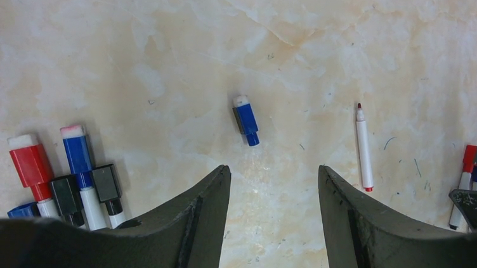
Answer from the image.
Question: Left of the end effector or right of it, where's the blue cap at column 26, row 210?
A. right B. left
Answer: B. left

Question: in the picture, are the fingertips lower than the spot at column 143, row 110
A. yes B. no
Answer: A. yes

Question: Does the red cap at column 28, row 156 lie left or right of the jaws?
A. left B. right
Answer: A. left

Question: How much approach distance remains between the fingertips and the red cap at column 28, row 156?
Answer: 13mm

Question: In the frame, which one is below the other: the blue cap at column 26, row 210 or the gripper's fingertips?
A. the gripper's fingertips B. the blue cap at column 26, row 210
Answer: B. the blue cap at column 26, row 210

